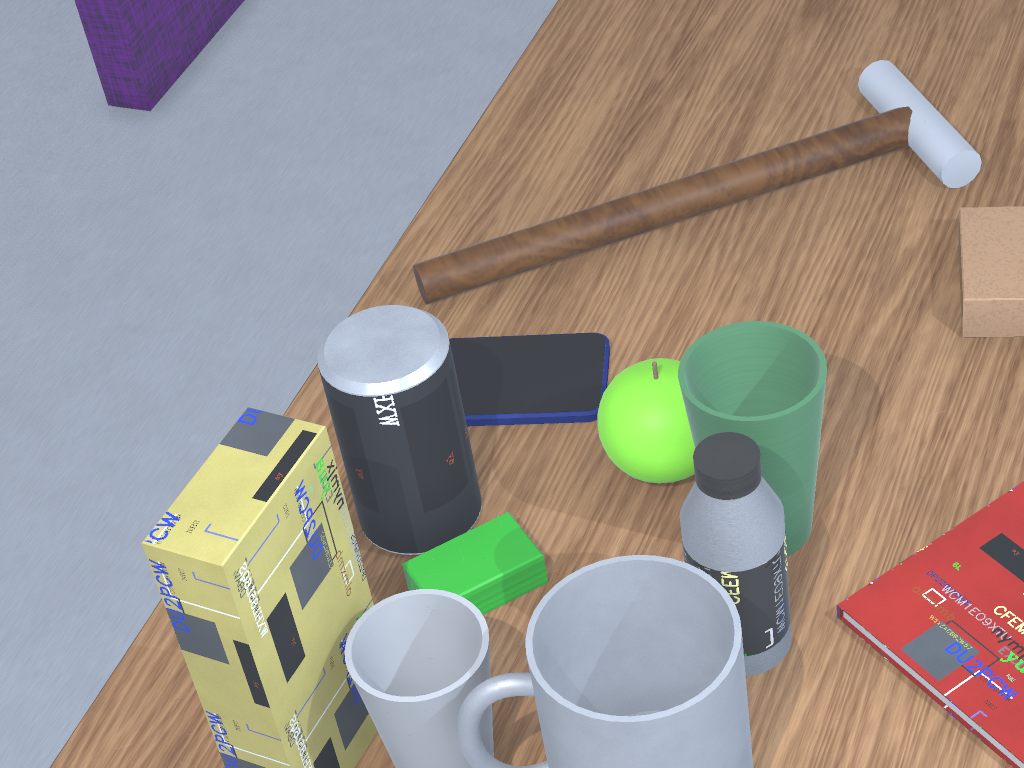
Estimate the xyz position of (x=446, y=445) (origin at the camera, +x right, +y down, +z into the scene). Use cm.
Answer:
(-3.3, 3.1, 101.4)

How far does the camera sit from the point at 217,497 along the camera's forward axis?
840 mm

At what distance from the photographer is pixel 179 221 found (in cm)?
250.2

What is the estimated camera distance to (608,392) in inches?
41.49

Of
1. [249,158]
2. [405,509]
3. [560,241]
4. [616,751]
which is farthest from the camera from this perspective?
[249,158]

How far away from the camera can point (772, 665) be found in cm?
97.0

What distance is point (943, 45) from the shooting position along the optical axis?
1.334 metres

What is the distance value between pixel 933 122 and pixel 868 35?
0.146 meters

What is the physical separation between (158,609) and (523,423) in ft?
0.729

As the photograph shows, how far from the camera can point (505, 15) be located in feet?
9.026

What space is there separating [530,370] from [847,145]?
25.6 cm

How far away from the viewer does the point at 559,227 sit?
1.205 m

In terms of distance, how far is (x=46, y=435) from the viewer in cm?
224.0

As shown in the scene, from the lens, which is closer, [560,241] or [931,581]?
[931,581]

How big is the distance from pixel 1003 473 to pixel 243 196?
161.5cm

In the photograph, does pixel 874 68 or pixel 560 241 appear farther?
pixel 874 68

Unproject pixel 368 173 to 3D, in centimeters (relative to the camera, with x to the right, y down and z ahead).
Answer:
(-17.9, -26.2, 252.3)
